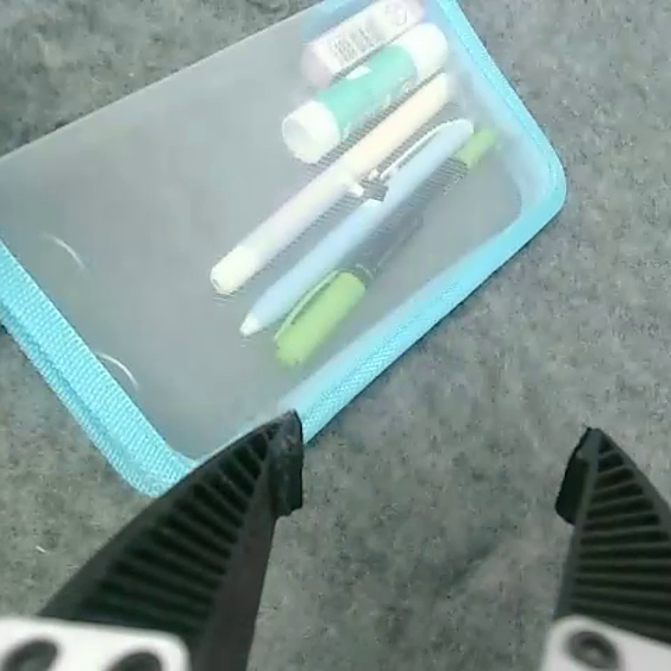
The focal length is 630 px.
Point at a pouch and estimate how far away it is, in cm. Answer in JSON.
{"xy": [178, 266], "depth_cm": 21.9}
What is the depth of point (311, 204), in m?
0.24
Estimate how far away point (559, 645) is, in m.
0.07
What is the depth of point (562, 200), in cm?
29.0
